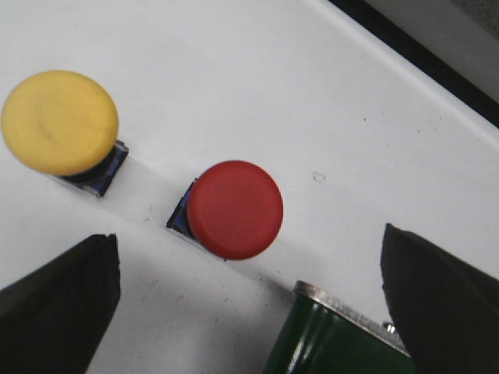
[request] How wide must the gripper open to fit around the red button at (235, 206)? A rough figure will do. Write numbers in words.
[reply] thirty-eight millimetres
